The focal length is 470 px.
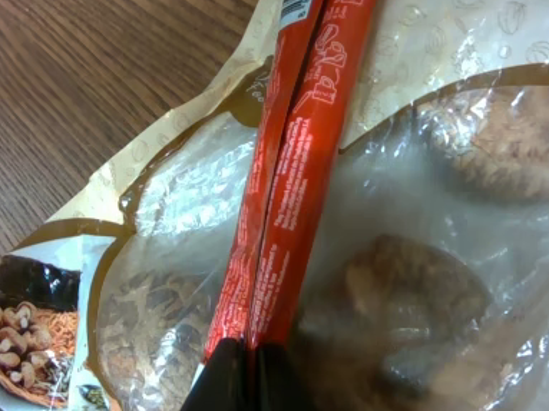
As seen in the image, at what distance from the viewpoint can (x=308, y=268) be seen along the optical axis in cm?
10.1

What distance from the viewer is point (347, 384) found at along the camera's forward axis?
93 mm

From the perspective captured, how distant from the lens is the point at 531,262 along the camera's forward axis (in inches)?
3.59

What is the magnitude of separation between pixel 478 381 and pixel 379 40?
7.4cm

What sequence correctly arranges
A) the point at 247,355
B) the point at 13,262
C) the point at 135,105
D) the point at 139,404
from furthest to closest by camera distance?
the point at 135,105 → the point at 13,262 → the point at 139,404 → the point at 247,355

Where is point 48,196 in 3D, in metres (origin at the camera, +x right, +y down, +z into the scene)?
(-0.087, -0.003, 0.175)

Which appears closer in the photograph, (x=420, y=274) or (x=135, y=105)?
(x=420, y=274)

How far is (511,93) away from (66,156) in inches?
5.95

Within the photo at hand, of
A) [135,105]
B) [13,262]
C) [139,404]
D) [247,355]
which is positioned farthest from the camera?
[135,105]

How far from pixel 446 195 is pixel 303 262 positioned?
33 millimetres

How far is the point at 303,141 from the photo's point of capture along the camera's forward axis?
0.317 feet

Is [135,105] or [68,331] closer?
[68,331]

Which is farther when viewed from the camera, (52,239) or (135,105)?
(135,105)

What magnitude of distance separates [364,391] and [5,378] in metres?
0.096

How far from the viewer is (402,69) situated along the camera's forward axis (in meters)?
0.104

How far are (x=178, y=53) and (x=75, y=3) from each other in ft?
0.209

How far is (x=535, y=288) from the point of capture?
9.1cm

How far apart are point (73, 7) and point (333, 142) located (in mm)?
148

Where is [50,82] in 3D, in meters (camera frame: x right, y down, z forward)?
(-0.092, -0.051, 0.186)

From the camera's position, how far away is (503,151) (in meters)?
0.094

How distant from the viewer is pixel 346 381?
0.306ft

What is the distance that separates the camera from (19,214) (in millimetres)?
180

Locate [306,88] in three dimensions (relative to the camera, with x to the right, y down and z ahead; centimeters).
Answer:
(0.7, -2.5, 10.0)
